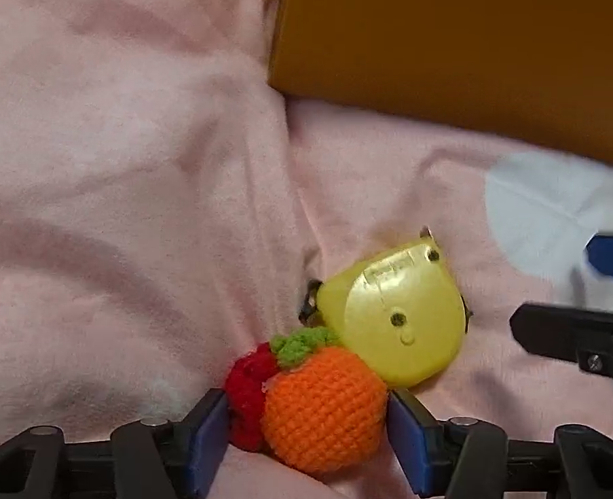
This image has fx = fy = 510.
the yellow tape measure @ (397, 319) vs the pink bedsheet @ (41, 132) nearer:
The pink bedsheet
the orange crochet fruit @ (322, 418) distance from lens:
13.4 centimeters
Euclidean distance point (363, 137) to the orange crochet fruit @ (322, 418):
13.2 centimeters
camera range to point (105, 387):
11.5 centimeters
point (157, 213) or point (363, 137) farther away:
Point (363, 137)
dist the yellow tape measure @ (397, 319) to the pink bedsheet @ (41, 132):
13.5 centimeters
dist point (144, 357) to point (466, 110):
17.9 centimeters
larger camera distance point (466, 110) or point (144, 357):
Point (466, 110)
